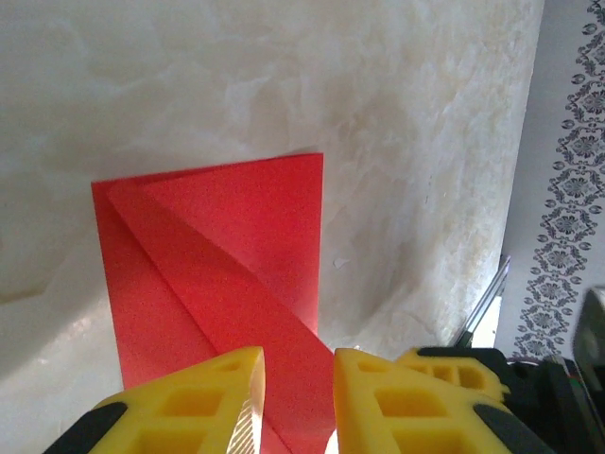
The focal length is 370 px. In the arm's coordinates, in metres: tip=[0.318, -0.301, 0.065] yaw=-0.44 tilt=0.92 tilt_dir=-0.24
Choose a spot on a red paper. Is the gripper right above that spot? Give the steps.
Red paper: at (211, 250)
Going straight down, the gripper lands at: (214, 323)
Gap right in the image ≈ 0.003 m
Gap up in the image ≈ 0.022 m
Image right, in the arm's axes = (cos(yaw), sin(yaw)) = (cos(-0.44), sin(-0.44)) = (0.905, -0.426)
Image up, in the arm's axes = (-sin(yaw), cos(yaw)) = (0.426, 0.905)
Move = gap right × image right + gap up × image up = 0.003 × (0.905, -0.426) + 0.022 × (0.426, 0.905) = (0.012, 0.019) m
Goal = tip + move = (0.318, -0.301) + (0.012, 0.019) = (0.330, -0.282) m
Length of the move = √(0.012² + 0.019²) = 0.022 m
Lined up (within 0.02 m)? 0.022 ≥ 0.02, so no
